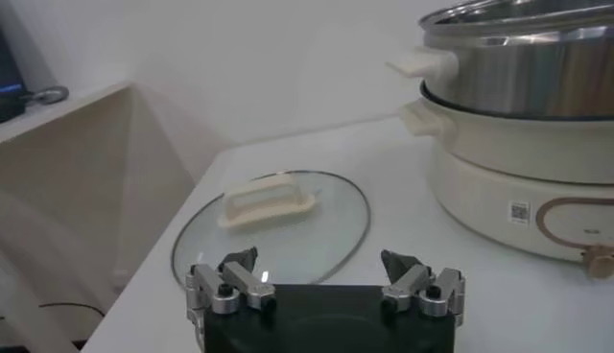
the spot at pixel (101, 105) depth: 74.8 centimeters
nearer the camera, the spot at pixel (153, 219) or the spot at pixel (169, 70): the spot at pixel (169, 70)
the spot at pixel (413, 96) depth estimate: 68.2 centimeters
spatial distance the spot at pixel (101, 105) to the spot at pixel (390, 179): 69.8 centimeters
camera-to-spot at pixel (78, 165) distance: 83.6 centimeters
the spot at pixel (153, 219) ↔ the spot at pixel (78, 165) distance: 23.9 centimeters
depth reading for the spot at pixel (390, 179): 48.8 centimeters
